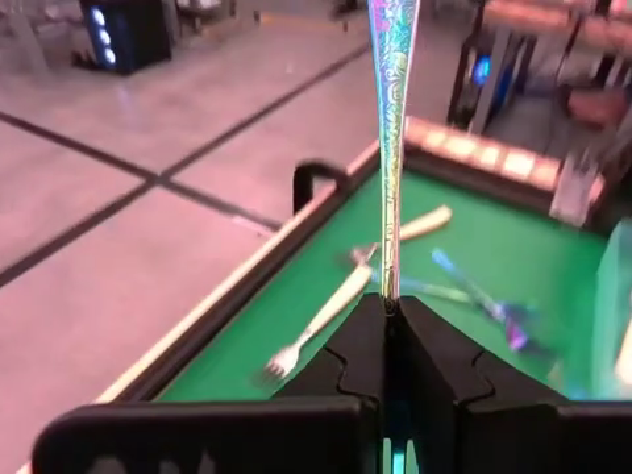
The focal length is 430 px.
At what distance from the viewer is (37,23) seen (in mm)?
2806

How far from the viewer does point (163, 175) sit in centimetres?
215.2

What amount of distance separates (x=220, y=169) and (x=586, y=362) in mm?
1992

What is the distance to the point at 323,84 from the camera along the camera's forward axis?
2.983m

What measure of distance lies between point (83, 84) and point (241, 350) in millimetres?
3035

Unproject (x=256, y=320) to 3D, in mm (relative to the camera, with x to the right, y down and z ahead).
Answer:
(-65, 93, 481)

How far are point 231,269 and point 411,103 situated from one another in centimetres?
174.6

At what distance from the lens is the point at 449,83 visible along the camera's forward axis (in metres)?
2.989

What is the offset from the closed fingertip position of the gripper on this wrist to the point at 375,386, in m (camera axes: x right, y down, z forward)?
(-0.011, 0.002, -0.047)

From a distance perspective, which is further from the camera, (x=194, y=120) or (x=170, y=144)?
(x=194, y=120)

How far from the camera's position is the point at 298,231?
0.577 metres

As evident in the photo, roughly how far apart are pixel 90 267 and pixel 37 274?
17.9cm

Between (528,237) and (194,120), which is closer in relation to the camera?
(528,237)

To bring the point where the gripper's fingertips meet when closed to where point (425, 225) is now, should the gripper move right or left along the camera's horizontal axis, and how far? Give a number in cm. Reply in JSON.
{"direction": "right", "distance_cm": 13.7}

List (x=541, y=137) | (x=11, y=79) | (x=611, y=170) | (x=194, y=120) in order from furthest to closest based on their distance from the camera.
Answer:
1. (x=11, y=79)
2. (x=194, y=120)
3. (x=541, y=137)
4. (x=611, y=170)

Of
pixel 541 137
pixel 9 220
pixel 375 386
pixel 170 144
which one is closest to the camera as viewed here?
pixel 375 386

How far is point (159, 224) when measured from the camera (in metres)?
1.883

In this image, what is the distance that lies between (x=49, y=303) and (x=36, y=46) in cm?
199.3

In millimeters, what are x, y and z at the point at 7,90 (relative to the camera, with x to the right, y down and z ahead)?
(-1898, -907, 2790)

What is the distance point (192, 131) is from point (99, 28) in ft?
3.425

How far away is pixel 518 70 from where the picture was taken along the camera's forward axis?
2440 mm

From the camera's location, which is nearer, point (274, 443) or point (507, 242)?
point (274, 443)

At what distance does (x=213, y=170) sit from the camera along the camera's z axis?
2.196 metres

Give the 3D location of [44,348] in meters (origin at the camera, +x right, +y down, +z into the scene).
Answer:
(-0.872, 0.359, 1.438)

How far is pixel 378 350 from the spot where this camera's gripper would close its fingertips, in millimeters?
35

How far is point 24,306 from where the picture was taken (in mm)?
1565

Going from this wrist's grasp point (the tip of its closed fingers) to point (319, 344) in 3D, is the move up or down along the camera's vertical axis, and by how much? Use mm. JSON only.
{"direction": "down", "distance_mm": 95}
